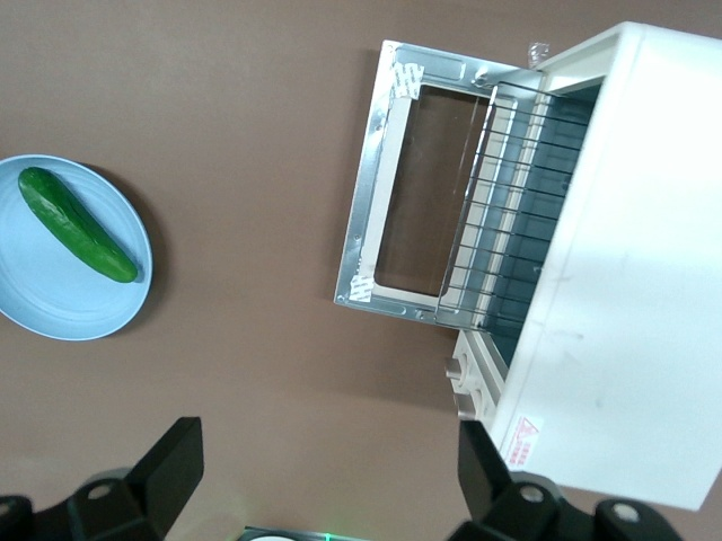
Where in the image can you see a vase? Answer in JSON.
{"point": null}
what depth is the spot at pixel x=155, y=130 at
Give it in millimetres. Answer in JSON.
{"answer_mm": 492}
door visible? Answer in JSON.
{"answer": true}
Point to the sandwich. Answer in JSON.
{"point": null}
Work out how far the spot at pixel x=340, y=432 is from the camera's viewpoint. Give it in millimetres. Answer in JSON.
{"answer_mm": 608}
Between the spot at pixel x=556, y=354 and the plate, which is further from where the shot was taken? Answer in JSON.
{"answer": "plate"}
